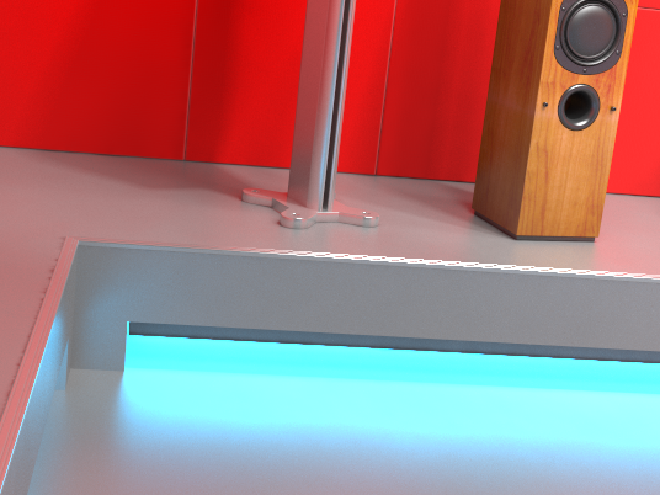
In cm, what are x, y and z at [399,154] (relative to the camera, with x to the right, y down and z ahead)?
(18, -24, 285)

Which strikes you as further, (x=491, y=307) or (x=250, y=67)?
(x=250, y=67)

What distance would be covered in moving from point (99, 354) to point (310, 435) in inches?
17.7

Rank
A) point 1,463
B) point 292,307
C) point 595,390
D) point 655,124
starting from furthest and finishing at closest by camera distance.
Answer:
point 655,124 > point 595,390 > point 292,307 > point 1,463

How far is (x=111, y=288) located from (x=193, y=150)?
814 mm

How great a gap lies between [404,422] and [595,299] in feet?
1.57

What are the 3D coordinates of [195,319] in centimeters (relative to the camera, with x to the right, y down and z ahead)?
(-26, 14, 207)

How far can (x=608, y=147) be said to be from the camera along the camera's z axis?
2360 millimetres

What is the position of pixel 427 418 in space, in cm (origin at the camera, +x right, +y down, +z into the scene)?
(18, 31, 203)

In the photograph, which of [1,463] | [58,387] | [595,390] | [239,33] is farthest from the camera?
[239,33]

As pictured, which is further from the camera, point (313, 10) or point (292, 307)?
point (313, 10)

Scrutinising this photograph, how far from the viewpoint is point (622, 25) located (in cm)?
229

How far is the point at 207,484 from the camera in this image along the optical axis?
67.0 inches

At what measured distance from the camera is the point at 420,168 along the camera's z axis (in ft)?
9.43

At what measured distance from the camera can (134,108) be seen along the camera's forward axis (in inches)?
107

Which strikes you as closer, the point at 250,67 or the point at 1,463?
the point at 1,463

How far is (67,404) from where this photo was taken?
192cm

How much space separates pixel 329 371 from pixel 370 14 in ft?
3.29

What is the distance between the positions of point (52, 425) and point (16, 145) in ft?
3.56

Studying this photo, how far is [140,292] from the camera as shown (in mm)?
2044

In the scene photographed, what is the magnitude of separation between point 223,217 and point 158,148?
0.56m

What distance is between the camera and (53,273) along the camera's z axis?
1.80 m

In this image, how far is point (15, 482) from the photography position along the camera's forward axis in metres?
1.27
